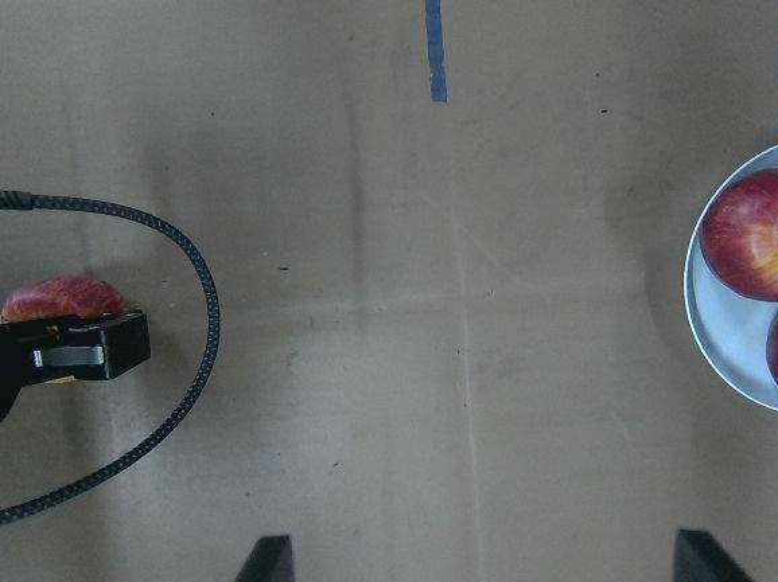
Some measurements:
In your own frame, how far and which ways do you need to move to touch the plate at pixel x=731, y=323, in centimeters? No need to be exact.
19cm right; 3cm up; 26cm forward
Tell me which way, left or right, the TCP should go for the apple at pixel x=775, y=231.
Right
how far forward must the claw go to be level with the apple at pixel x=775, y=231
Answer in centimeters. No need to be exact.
~20cm
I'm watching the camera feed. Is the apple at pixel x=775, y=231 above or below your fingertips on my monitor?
Above
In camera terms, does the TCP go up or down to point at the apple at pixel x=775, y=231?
Up
